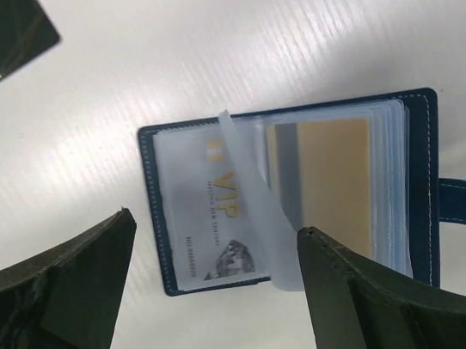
[request] In a straight line, how far is the pale vip card near (217, 252) from the fingertips? Round it. Don't use digits.
[reply] five centimetres
[request] Looking at the image, does the tan-gold card near (320, 164) sit to the right of the end effector?
[reply] yes
[request] Which way is the black card near (0, 27), left or right of the gripper jaws?
[reply] left
[request] How far ahead of the fingertips is the tan-gold card near (320, 164), measured along the gripper's pointing direction? Round it. Don't use digits.
[reply] four centimetres
[request] How far forward of the tool tip is the black card near (0, 27), along the tool axis? Round it. Don't use digits.
[reply] ten centimetres
